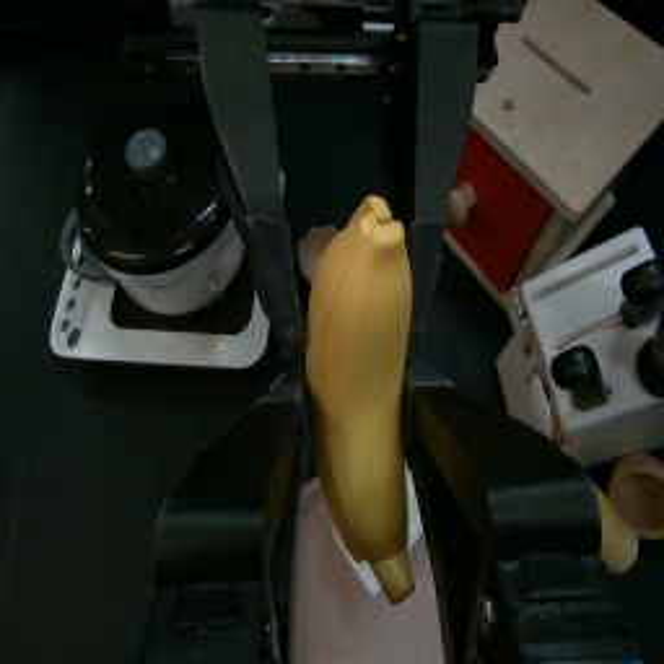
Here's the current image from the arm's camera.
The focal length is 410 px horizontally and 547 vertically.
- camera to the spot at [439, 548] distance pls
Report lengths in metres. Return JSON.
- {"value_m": 0.11}
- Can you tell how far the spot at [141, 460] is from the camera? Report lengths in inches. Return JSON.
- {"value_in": 12}
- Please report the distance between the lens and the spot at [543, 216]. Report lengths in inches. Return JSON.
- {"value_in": 11}
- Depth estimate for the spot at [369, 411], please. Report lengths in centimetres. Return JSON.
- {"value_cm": 11}
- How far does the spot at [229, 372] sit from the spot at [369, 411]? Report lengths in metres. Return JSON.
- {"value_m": 0.23}
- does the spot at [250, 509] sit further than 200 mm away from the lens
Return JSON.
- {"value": false}
